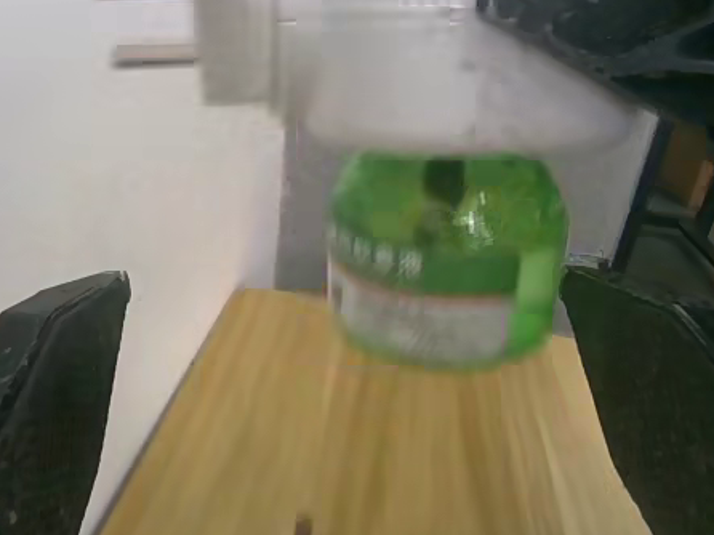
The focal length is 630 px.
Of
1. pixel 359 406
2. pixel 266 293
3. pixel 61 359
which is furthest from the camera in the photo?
pixel 266 293

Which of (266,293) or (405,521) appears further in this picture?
(266,293)

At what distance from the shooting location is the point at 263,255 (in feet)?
2.103

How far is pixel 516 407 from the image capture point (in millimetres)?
440

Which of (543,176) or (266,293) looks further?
(266,293)

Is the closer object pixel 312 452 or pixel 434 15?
pixel 434 15

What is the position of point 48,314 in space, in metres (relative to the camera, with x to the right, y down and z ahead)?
(-0.037, 0.006, 0.072)

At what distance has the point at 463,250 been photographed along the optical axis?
104mm

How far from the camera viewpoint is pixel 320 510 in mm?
342

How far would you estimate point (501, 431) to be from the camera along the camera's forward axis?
0.417 meters

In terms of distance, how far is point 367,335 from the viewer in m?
0.116

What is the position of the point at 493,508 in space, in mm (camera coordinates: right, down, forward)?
(73, 131, 361)

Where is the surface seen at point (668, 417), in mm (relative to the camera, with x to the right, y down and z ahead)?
(36, 17, 79)

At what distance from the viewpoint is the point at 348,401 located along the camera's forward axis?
1.390ft

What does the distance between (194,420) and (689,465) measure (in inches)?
13.89

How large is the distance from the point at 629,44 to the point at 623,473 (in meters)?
0.055

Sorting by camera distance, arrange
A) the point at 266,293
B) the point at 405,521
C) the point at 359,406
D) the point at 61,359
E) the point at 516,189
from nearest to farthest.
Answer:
the point at 61,359 < the point at 516,189 < the point at 405,521 < the point at 359,406 < the point at 266,293

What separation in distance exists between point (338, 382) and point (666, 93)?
374 millimetres

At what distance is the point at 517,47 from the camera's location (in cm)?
8.5

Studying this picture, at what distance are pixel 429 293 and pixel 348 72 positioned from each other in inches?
1.55

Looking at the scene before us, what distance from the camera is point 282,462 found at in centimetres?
36.8

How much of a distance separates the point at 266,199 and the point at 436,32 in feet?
1.795
